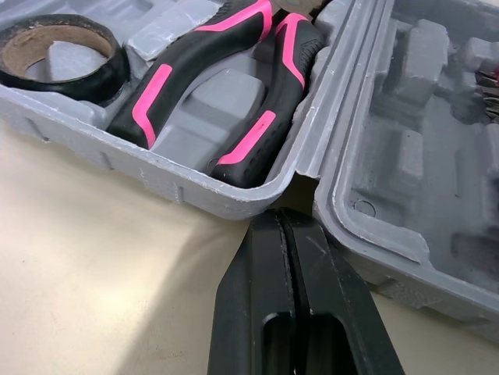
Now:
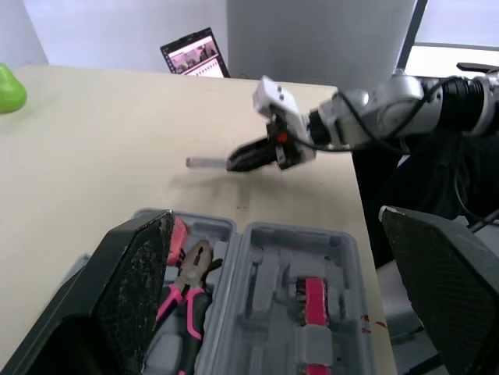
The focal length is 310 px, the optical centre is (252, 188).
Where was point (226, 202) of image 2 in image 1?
out of view
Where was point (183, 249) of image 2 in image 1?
out of view
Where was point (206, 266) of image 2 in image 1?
[319, 2]
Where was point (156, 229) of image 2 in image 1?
on the gripper
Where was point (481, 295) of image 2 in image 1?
out of view
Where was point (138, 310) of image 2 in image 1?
on the gripper
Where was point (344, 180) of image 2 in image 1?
out of view
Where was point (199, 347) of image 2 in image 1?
[303, 97]
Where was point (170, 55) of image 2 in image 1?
out of view
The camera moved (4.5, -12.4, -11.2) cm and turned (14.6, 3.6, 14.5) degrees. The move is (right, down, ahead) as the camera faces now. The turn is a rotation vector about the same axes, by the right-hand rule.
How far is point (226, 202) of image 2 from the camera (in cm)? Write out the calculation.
Match in image 1: out of view, so can't triangulate
Depth by eye ≈ 37.9 cm
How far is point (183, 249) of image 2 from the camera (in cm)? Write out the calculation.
Match in image 1: out of view, so can't triangulate
Depth by eye ≈ 30.0 cm
